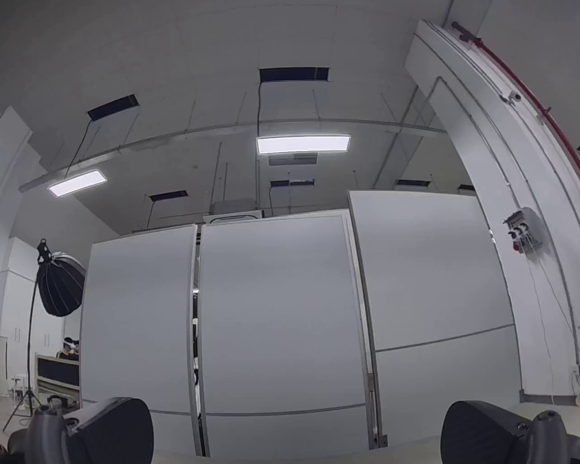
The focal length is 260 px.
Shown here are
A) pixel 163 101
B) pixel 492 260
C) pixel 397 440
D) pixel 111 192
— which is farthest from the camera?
pixel 111 192

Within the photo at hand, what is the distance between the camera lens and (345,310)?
1441mm

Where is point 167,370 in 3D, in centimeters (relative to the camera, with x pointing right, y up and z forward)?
(-75.6, -79.8, 127.8)

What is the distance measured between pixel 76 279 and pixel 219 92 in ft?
13.089

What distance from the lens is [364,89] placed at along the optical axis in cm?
457.6

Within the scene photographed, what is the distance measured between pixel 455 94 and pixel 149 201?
312.02 inches

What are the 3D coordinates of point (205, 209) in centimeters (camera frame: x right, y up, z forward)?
(-274.0, 77.8, 812.5)

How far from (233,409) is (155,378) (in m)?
0.524

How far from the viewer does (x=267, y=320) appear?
1.427 m

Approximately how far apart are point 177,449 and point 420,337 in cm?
164.5

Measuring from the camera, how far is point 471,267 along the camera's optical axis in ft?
5.054

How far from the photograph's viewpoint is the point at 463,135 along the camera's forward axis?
2740mm

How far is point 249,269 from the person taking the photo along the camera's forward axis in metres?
1.581

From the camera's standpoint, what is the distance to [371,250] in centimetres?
161.0

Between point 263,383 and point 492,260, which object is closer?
point 263,383

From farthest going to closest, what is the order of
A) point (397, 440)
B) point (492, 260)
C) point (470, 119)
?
point (470, 119) → point (492, 260) → point (397, 440)

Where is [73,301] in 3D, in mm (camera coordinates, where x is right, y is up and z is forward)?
(-2676, -703, 2352)

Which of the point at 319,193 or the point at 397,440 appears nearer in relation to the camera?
the point at 397,440

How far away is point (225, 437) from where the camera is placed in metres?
1.103

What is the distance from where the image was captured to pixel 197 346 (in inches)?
53.74

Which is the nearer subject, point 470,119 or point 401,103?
point 470,119

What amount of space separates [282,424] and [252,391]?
255 mm

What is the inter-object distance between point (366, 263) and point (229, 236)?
2.984 ft
